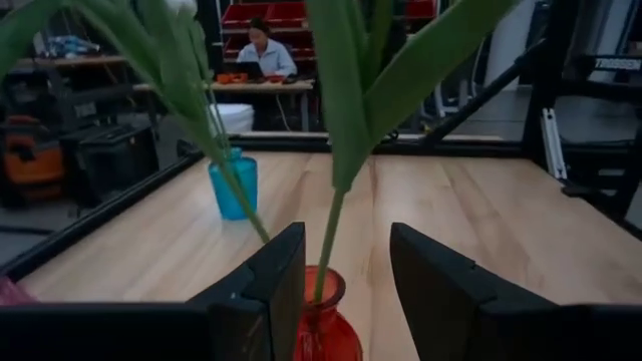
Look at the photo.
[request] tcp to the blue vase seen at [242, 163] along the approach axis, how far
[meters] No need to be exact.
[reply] The blue vase seen at [242, 163] is 0.35 m ahead.
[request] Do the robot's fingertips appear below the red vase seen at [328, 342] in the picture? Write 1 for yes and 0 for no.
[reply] 0.
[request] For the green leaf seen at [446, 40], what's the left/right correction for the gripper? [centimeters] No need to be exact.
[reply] Approximately 2 cm to the right.
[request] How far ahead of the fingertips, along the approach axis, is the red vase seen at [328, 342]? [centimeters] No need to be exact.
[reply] The red vase seen at [328, 342] is 4 cm ahead.
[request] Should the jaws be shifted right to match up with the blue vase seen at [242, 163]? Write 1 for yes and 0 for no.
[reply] 0
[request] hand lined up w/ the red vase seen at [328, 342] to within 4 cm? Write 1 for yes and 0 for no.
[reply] 0
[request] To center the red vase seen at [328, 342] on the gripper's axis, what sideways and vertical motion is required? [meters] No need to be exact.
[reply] To center the red vase seen at [328, 342] on the tool axis, the gripper moves 0.01 m to the left and 0.09 m down.
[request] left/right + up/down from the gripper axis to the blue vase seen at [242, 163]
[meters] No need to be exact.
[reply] In the gripper's own frame, pointing the fingers straight at the blue vase seen at [242, 163] calls for a shift of 0.13 m to the left and 0.08 m down.
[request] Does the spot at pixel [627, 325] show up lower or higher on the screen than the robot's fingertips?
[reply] The spot at pixel [627, 325] is lower in the picture.
